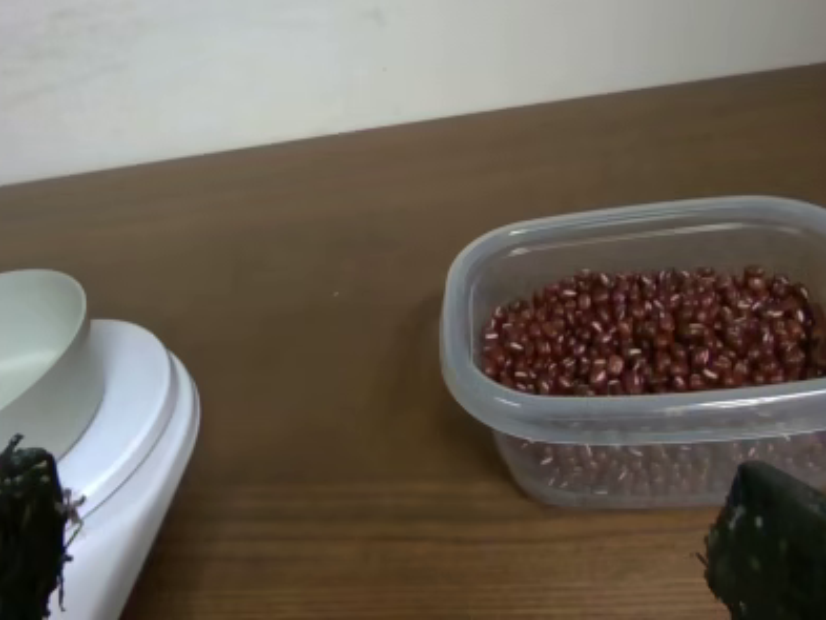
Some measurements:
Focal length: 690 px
Would a gripper nudging the smooth white plastic scale @ (x=122, y=465) straight to the image's vertical midline push it right or left? -> right
If the camera were level and pointing due south, would the smooth white plastic scale @ (x=122, y=465) be toward the east or west? -> east
